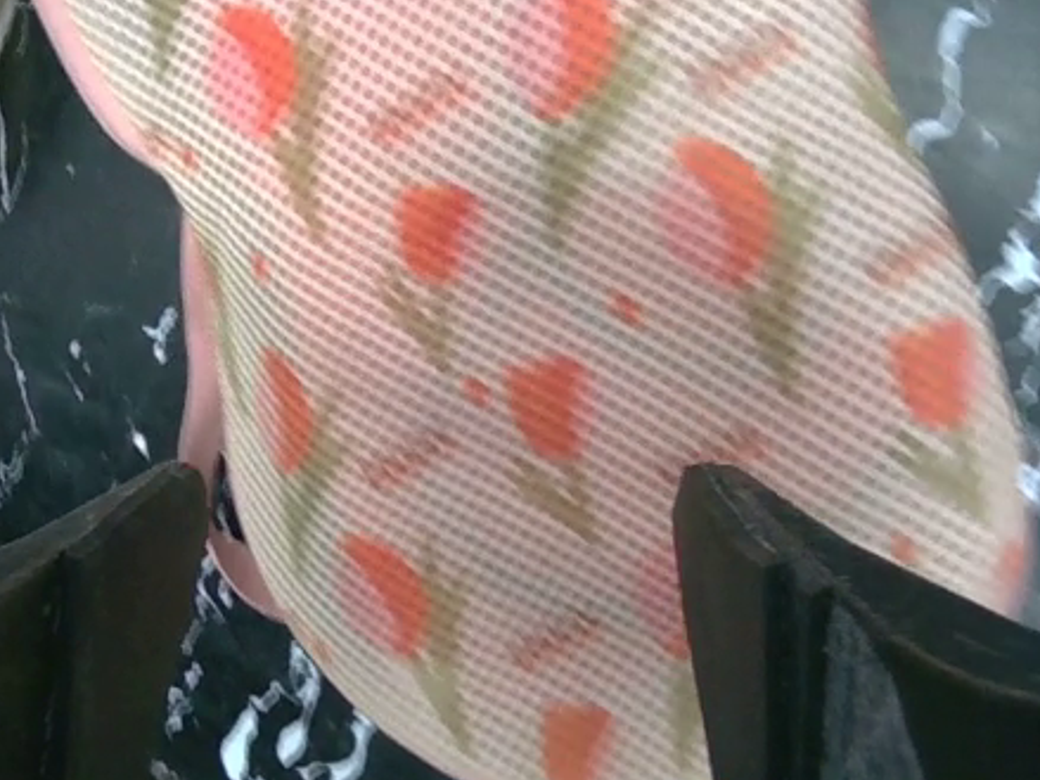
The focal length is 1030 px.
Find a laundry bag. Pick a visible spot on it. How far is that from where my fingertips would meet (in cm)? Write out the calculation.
Where the fingertips would meet: pixel (437, 485), depth ≈ 14.9 cm
Laundry bag: pixel (453, 17), depth ≈ 20.3 cm
Ahead = object depth - fingertip depth = 20.3 - 14.9 = 5.4 cm
Right of the fingertips ≈ 0.0 cm
Down from the fingertips ≈ -8.6 cm
Straight-line distance = √(ahead² + right² + down²) = √(5.4² + 0.0² + (-8.6)²) = 10.2 cm
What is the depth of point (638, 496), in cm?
21.7
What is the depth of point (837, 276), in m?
0.199
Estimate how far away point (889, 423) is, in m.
0.201
